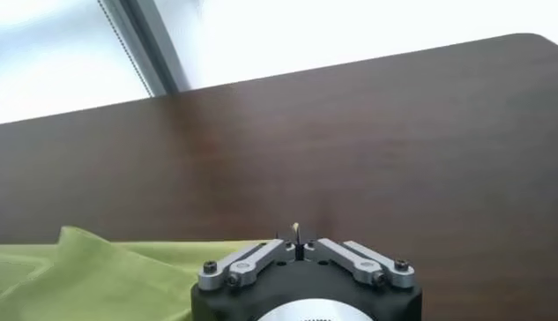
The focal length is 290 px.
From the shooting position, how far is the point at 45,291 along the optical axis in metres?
0.241

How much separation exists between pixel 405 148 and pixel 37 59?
82.7 centimetres

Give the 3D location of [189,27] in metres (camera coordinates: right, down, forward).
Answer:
(-0.190, -0.282, 0.623)

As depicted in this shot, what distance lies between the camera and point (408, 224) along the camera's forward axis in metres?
0.226

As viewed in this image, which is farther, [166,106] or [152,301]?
[166,106]

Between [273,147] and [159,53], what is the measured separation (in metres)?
0.468

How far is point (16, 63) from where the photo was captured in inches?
27.20

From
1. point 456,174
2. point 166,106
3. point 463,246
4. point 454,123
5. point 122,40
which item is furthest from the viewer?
point 122,40

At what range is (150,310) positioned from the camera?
0.216m

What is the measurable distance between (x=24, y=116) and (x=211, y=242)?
833 mm

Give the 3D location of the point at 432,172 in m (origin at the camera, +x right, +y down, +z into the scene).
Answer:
(0.139, 0.011, 0.260)

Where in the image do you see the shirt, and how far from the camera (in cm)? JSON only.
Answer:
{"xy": [113, 272], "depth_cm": 24.5}

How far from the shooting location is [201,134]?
400mm

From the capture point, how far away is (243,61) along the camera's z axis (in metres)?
0.654

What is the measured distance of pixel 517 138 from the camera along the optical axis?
26.7 centimetres

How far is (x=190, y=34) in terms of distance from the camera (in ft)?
2.075

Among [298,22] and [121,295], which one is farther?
[298,22]

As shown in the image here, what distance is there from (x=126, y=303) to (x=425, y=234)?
237 millimetres
